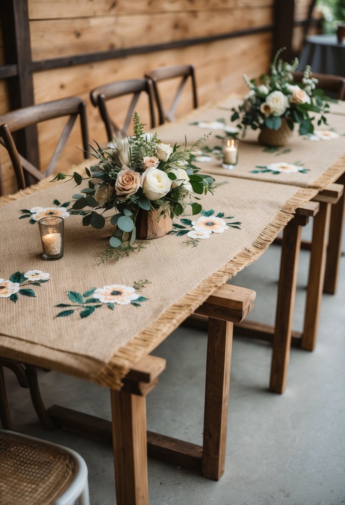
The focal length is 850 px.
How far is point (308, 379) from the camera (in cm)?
286.2
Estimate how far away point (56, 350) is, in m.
1.793
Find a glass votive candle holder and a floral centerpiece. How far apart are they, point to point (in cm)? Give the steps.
Glass votive candle holder: at (52, 236), depth: about 208.9 cm
Floral centerpiece: at (140, 186), depth: about 208.9 cm
Difference in the image plane: about 24.8 cm
Depth difference = 208.9 - 208.9 = 0.0 cm
Total distance = sqrt(difference in the image plane^2 + depth difference^2) = sqrt(24.8^2 + 0.0^2) = 24.8 cm
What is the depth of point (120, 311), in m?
1.908
